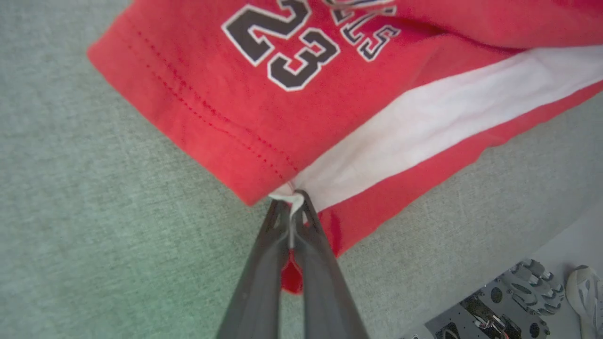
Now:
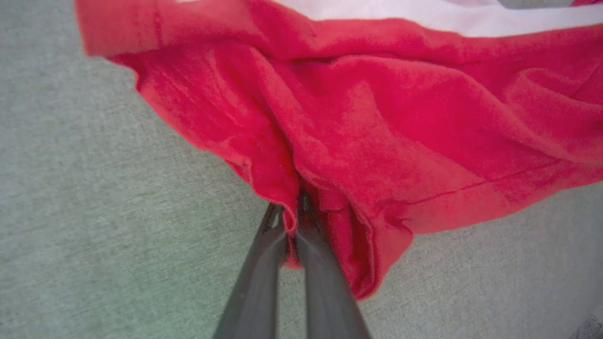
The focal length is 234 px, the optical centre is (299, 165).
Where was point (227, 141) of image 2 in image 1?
moved
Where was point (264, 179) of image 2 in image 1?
moved
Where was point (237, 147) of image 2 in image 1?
moved
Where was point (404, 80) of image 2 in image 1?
out of view
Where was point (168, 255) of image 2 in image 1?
out of view
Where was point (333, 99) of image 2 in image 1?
out of view
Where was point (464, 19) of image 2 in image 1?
out of view
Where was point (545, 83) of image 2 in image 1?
out of view
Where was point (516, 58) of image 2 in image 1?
out of view
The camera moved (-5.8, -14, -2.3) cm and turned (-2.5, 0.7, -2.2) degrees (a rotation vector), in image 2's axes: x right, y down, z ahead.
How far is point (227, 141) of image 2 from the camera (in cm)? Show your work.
Match in image 1: it moved, so can't triangulate
Depth by eye ≈ 9.9 cm
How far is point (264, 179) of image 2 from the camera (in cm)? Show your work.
Match in image 1: it moved, so can't triangulate
Depth by eye ≈ 9.7 cm
